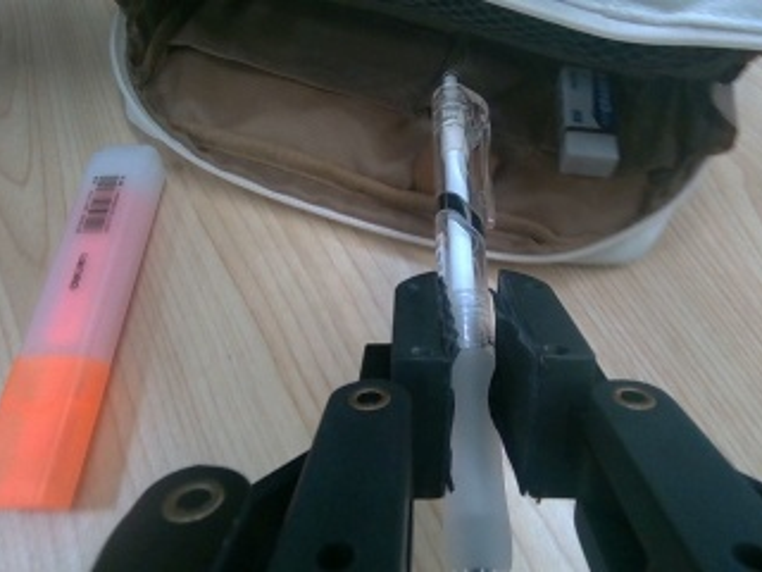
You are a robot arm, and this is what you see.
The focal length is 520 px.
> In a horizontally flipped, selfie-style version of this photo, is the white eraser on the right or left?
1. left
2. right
1.
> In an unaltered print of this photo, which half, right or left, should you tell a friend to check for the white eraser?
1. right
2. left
1.
